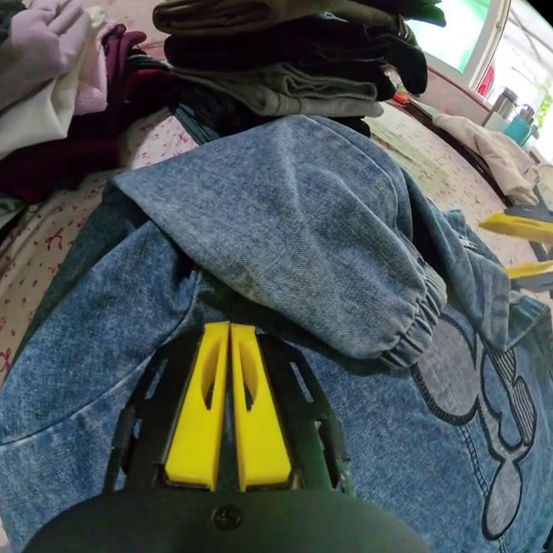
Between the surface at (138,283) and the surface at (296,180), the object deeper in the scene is the surface at (296,180).
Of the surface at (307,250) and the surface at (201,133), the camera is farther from the surface at (201,133).
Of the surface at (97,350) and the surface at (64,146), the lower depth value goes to the surface at (97,350).
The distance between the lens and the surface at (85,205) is 209 millimeters.
